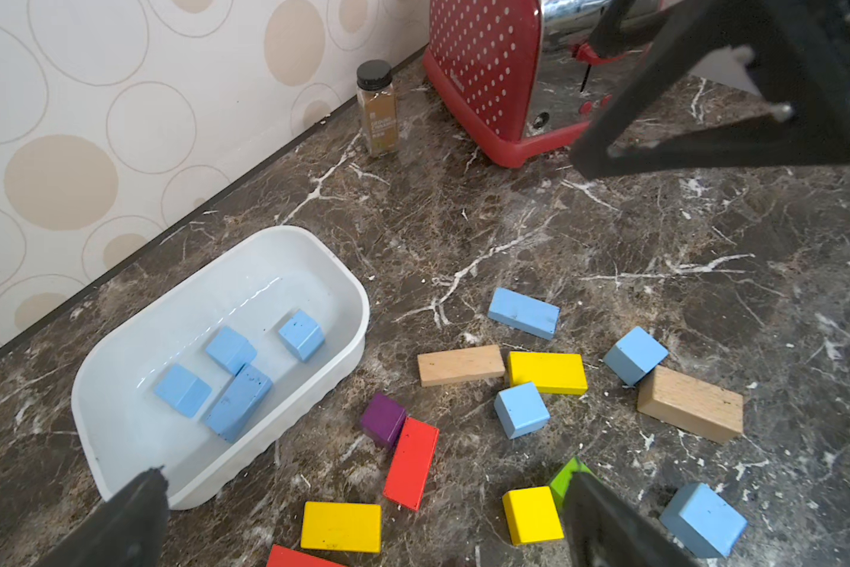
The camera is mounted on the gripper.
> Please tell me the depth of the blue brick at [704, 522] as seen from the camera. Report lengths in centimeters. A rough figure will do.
26 cm.
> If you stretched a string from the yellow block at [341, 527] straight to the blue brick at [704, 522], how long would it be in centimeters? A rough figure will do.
25 cm.
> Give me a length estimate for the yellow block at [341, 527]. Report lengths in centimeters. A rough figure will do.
6 cm.
